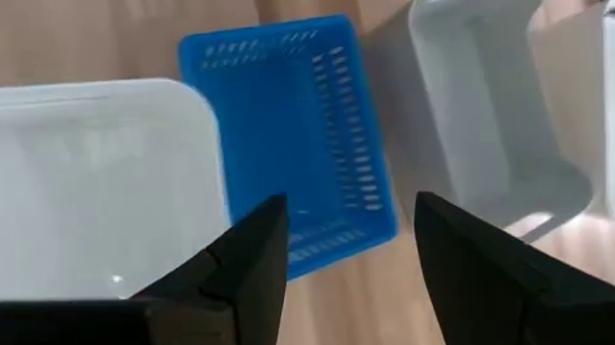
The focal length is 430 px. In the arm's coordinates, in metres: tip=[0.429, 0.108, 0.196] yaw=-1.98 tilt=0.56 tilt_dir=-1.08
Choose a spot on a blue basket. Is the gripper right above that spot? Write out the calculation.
Blue basket: pixel (276, 73)
Spot straight below the gripper: (221, 184)
Offset right in the image ~ 0.040 m
Offset up in the image ~ 0.083 m
Image right, in the arm's axes = (cos(yaw), sin(yaw)) = (cos(-1.98), sin(-1.98)) = (-0.398, -0.917)
Image up, in the arm's axes = (-sin(yaw), cos(yaw)) = (0.917, -0.398)
Move = offset right * image right + offset up * image up = 0.040 * (-0.398, -0.917) + 0.083 * (0.917, -0.398) = (0.060, -0.070) m
Target = tip + move = (0.429, 0.108) + (0.060, -0.070) = (0.489, 0.038) m
Distance to move = sqrt(0.060**2 + (-0.070)**2) = 0.092 m
Lined up (within 0.02 m)? 0.092 >= 0.02, so no
